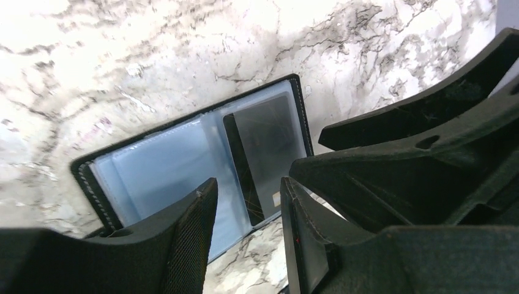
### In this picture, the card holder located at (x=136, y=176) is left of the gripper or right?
Left for the card holder located at (x=136, y=176).

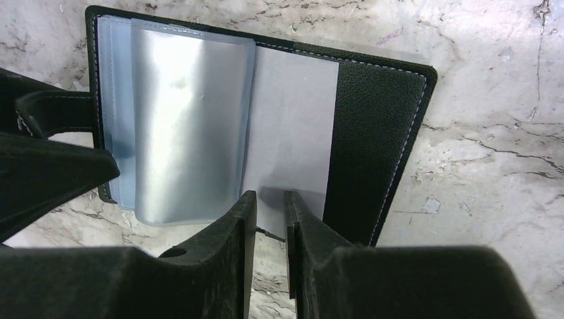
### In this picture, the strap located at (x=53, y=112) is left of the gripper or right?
Left for the strap located at (x=53, y=112).

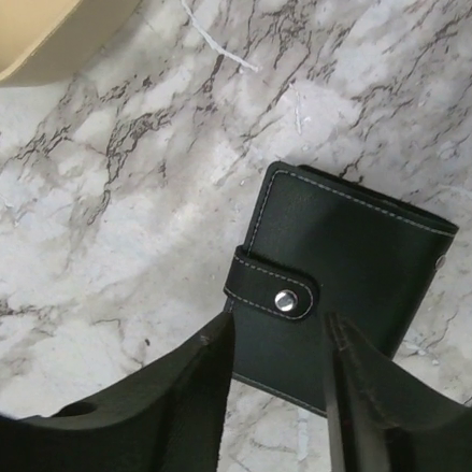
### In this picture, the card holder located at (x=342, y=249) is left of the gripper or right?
Right for the card holder located at (x=342, y=249).

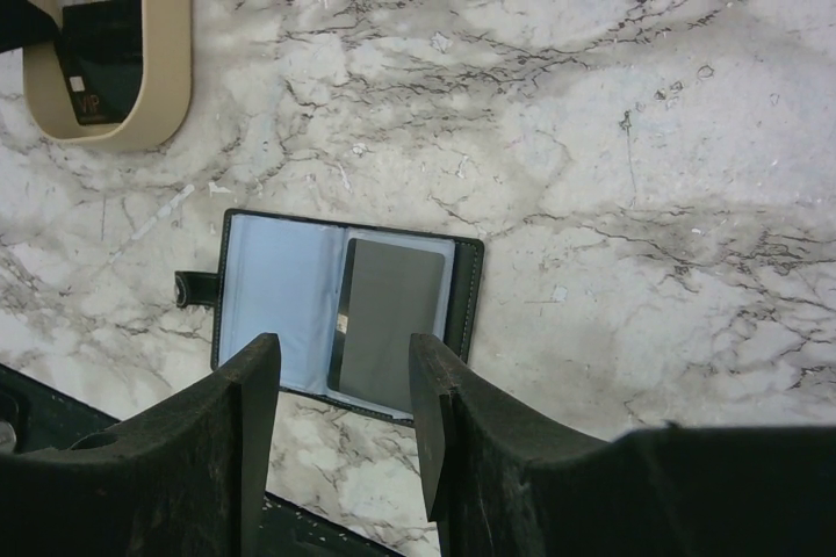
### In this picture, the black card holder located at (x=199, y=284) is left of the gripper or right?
Left for the black card holder located at (x=199, y=284).

